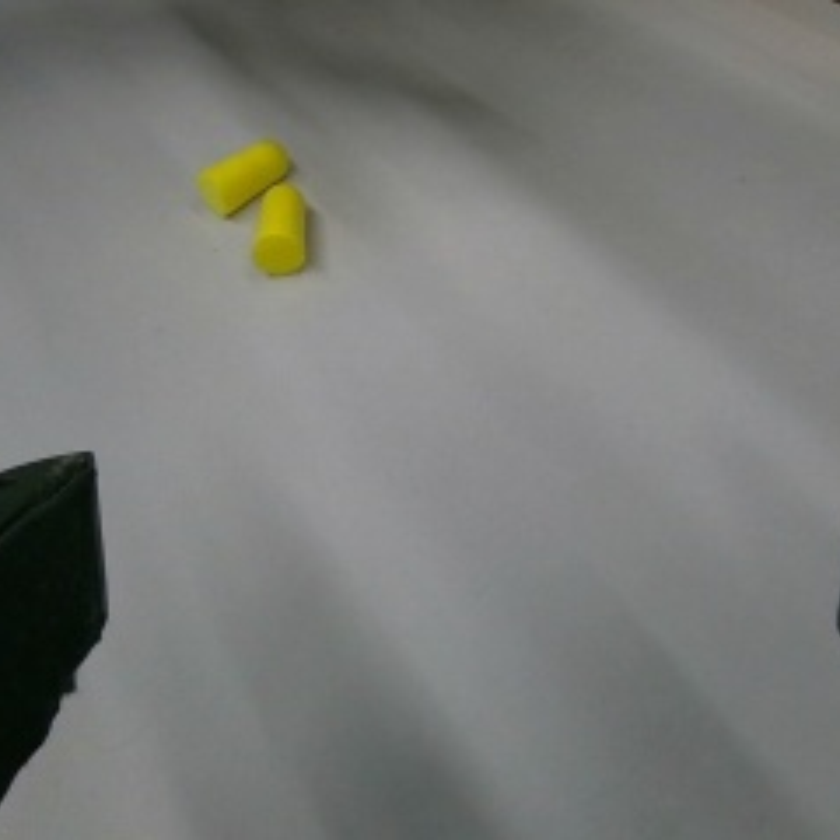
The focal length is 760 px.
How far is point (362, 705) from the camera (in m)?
0.13
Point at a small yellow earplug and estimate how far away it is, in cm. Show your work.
Position in the image: (232, 180)
Edge pixels: (205, 198), (286, 157)
Span in pixels = √((286 - 205)² + (198 - 157)²) = 91 px
Real span ≈ 2.5 cm
Depth = focal length × real span / span in pixels = 760 × 2.5 / 91 = 20.9 cm
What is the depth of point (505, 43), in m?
0.23
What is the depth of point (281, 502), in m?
0.15
